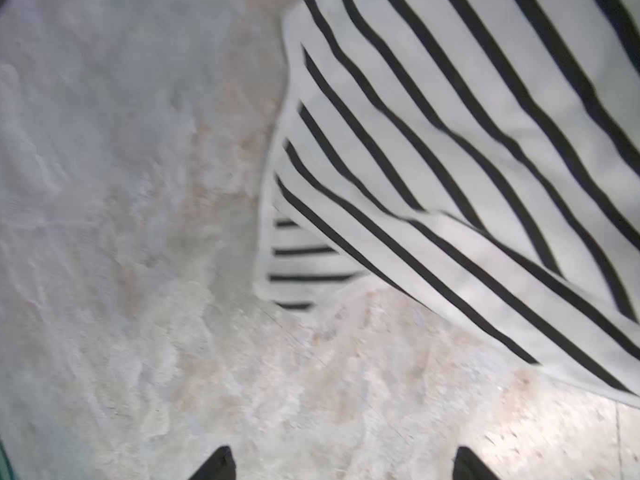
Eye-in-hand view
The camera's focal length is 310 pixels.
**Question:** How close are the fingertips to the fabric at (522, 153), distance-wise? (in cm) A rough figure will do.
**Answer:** My estimate: 17 cm.

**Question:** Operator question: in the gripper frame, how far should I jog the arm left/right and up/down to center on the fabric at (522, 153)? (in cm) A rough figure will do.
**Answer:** It's 10 cm to the right and 7 cm up.

